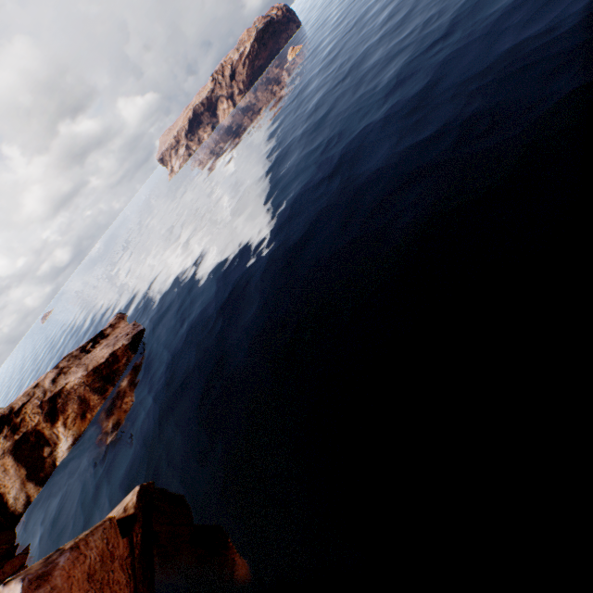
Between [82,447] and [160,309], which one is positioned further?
[160,309]

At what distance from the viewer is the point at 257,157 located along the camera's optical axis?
197 ft

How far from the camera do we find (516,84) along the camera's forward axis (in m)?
21.2

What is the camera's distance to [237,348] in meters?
27.0

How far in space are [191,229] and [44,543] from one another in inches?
2095

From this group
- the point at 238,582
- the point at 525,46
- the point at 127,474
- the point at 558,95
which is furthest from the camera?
the point at 127,474

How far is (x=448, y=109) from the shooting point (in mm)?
25047

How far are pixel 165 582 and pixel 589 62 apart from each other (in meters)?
41.0

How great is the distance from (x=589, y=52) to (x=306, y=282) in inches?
919

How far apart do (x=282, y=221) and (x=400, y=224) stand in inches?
673

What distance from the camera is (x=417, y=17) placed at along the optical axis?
4212 centimetres

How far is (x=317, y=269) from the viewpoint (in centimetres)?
2538

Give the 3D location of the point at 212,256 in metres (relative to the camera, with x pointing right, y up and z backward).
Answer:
(-12.92, 6.21, -45.69)

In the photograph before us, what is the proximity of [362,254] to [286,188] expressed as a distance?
2208cm

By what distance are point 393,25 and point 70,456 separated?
262 feet

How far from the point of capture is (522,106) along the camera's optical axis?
19.8 meters

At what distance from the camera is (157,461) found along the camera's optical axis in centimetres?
2588

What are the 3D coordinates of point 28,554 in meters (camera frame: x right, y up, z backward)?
(-29.66, -28.53, -32.78)

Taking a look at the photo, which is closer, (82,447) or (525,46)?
(525,46)

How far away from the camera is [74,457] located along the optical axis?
128ft

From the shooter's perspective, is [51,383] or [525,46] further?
[51,383]

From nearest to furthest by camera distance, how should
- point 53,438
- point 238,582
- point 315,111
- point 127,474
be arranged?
point 238,582, point 127,474, point 53,438, point 315,111

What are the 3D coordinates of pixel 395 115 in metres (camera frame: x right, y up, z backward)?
(10.24, 18.81, -30.78)
